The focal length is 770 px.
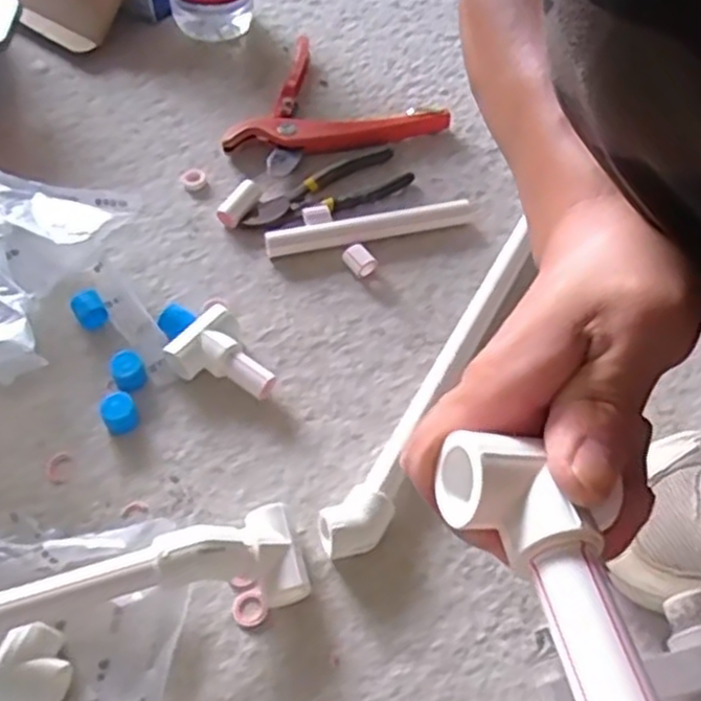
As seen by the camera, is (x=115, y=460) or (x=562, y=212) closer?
(x=562, y=212)

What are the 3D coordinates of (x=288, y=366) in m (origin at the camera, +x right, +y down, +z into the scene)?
(-0.046, 0.011, 0.587)

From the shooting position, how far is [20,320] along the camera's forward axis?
1.692 feet

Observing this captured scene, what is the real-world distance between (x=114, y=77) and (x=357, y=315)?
38.4 centimetres

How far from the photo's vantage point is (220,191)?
68.8cm

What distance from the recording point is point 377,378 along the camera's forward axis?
583 millimetres

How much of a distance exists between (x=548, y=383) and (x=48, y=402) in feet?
1.388

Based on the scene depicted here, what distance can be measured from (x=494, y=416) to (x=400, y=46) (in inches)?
26.06

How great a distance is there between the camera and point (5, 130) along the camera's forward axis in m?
0.709

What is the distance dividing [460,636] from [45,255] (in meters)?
0.401

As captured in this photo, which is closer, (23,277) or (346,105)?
(23,277)

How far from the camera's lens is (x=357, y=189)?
26.78 inches

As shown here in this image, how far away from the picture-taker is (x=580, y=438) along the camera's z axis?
23.9 cm

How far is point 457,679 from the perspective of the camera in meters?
0.471

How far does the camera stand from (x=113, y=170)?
697 mm

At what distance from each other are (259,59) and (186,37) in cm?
8.3

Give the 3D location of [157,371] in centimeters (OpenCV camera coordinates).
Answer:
(-14.4, 1.4, 58.6)

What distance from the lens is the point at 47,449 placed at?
0.547 m

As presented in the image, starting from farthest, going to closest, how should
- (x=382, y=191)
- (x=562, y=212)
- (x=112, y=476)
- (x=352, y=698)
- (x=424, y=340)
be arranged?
(x=382, y=191), (x=424, y=340), (x=112, y=476), (x=352, y=698), (x=562, y=212)

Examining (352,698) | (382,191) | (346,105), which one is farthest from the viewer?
(346,105)

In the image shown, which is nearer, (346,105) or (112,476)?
(112,476)

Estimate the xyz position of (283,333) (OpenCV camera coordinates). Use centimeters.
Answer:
(-5.2, -1.5, 60.6)

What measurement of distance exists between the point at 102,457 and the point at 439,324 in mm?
265
